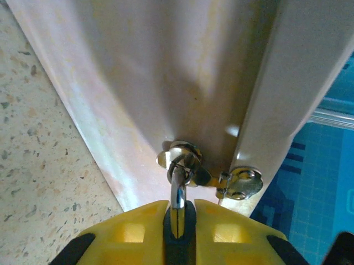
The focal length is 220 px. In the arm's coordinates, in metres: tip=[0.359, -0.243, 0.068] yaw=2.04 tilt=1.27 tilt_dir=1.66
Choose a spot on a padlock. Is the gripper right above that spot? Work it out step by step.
Padlock: pixel (177, 191)
Going straight down, the gripper lands at: (72, 175)
Gap right in the image: about -0.004 m
Gap up in the image: about 0.026 m, after correcting for the viewing angle (in raw pixels, the point is below the landing spot)
Image right, in the arm's axes = (cos(yaw), sin(yaw)) = (cos(2.04), sin(2.04)) = (-0.452, 0.892)
Image up, in the arm's axes = (-sin(yaw), cos(yaw)) = (-0.892, -0.452)
Move = gap right * image right + gap up * image up = -0.004 * (-0.452, 0.892) + 0.026 * (-0.892, -0.452) = (-0.021, -0.015) m
New position = tip + move = (0.359, -0.243) + (-0.021, -0.015) = (0.338, -0.258) m
Distance to move = sqrt((-0.021)^2 + (-0.015)^2) = 0.026 m
Lined up (within 0.02 m)? 0.026 >= 0.02, so no
